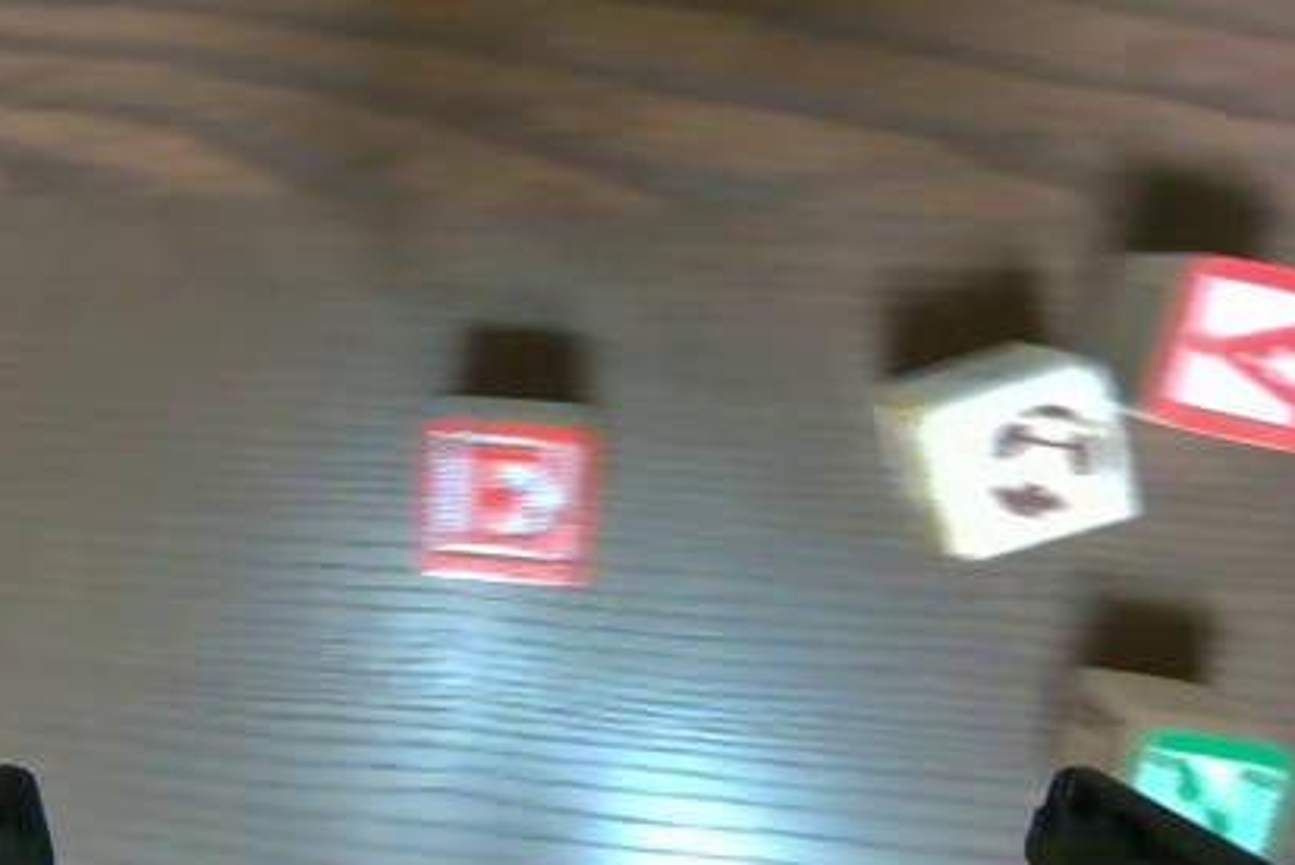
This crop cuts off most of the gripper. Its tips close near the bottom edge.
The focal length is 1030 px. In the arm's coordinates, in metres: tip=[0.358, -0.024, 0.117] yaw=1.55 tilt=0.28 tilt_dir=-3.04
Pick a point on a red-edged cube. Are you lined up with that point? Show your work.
Red-edged cube: at (510, 454)
Spot straight below the gripper: (544, 555)
Error right in the image ≈ -0.006 m
Error up in the image ≈ 0.020 m
Image right, in the arm's axes = (cos(yaw), sin(yaw)) = (cos(1.55), sin(1.55)) = (0.021, 1.000)
Image up, in the arm's axes = (-sin(yaw), cos(yaw)) = (-1.000, 0.021)
Move = error right * image right + error up * image up = -0.006 * (0.021, 1.000) + 0.020 * (-1.000, 0.021) = (-0.020, -0.006) m
New position = tip + move = (0.358, -0.024) + (-0.020, -0.006) = (0.338, -0.030) m
Length of the move = sqrt((-0.020)^2 + (-0.006)^2) = 0.021 m
Lined up (within 0.02 m)? 0.021 >= 0.02, so no
